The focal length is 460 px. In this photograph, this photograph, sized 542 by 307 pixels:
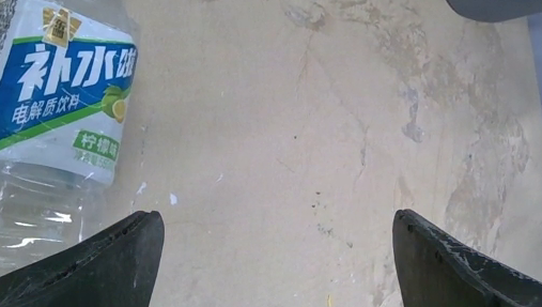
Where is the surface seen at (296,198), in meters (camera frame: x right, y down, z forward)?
(0.021, 0.035, 0.360)

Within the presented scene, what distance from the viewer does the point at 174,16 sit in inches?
12.12

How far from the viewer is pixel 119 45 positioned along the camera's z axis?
21.6 centimetres

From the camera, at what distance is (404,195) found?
0.445 m

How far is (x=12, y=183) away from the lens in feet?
0.630

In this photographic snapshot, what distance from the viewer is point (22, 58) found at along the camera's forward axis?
0.192 metres

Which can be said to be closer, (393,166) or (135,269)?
(135,269)

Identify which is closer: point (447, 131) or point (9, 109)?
point (9, 109)

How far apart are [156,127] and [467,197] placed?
380 millimetres

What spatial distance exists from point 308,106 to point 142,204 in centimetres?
15.8

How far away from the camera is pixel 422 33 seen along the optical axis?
491 millimetres

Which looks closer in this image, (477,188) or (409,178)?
(409,178)

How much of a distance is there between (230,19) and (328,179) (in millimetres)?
149

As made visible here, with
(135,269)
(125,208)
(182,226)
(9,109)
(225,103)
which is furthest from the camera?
(225,103)

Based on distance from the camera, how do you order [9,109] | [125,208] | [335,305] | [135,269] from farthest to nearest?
[335,305], [125,208], [9,109], [135,269]

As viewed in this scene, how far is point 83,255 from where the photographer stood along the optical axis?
0.338 ft

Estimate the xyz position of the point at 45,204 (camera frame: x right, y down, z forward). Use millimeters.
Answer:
(-102, 23, 215)

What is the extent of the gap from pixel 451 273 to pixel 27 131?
0.169 m

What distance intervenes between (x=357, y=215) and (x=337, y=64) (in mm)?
133

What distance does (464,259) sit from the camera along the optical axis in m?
0.097

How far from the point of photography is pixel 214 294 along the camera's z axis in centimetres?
30.8

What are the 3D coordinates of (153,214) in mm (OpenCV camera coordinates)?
(-35, 18, 142)

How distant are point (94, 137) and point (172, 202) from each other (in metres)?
0.099
